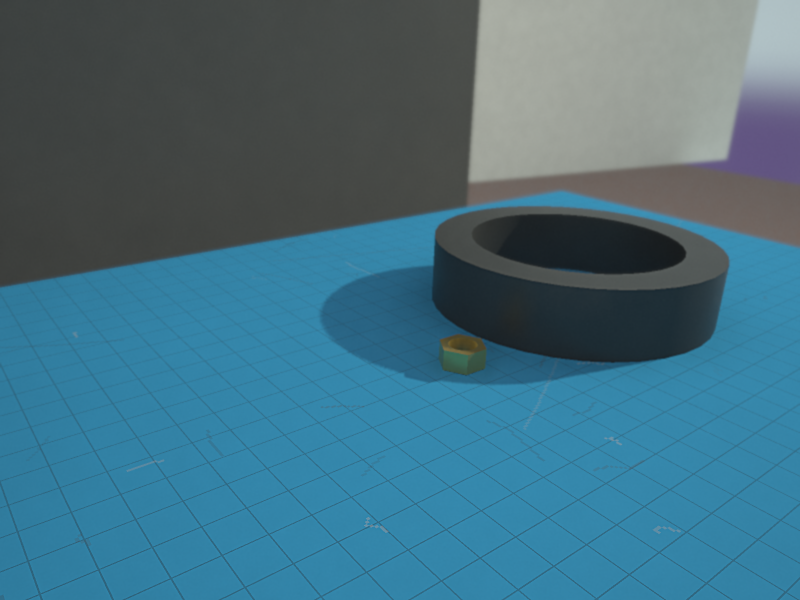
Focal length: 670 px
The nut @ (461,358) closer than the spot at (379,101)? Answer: yep
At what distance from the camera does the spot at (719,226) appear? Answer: About 3266 millimetres.
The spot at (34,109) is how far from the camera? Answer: It's 328 millimetres away.
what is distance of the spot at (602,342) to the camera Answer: The depth is 205 millimetres.
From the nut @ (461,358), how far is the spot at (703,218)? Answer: Roughly 3576 millimetres.
